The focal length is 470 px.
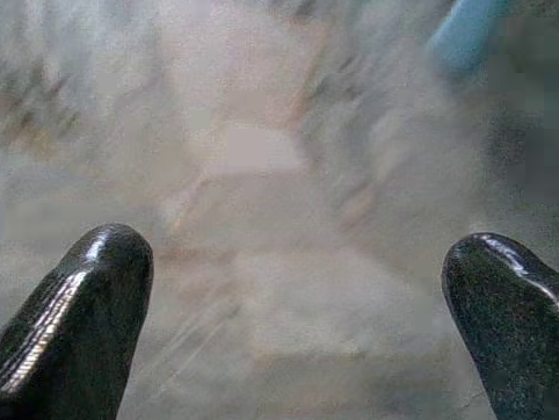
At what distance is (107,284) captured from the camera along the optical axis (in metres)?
0.08

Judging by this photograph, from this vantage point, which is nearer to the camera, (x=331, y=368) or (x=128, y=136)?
(x=331, y=368)

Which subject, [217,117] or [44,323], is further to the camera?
[217,117]

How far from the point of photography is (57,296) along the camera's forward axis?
0.07 metres

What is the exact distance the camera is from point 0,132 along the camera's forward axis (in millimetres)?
789

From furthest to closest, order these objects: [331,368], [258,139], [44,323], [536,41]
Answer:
[536,41] > [258,139] > [331,368] > [44,323]

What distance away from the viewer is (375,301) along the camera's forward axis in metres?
0.68

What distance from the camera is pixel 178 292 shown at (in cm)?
69.0

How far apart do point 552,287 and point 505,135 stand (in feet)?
2.76

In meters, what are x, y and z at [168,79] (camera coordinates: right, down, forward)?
(-0.186, -0.219, 0.794)

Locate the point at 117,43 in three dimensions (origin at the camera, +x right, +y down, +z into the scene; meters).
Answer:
(-0.282, -0.290, 0.821)

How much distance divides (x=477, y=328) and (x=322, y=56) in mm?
760

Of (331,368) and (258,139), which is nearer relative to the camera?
(331,368)

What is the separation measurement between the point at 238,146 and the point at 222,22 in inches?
9.35

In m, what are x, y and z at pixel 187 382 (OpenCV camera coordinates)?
(-0.129, 0.243, 0.655)

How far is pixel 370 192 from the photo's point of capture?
72.9cm

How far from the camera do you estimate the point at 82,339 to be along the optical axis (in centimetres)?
6.8

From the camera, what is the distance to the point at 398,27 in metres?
0.82

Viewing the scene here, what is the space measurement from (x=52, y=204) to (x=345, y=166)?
0.47 metres

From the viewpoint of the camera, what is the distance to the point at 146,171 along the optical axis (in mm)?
749

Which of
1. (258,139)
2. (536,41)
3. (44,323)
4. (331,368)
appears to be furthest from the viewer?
(536,41)

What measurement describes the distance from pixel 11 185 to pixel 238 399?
504 mm

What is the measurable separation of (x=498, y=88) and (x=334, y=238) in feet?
1.37
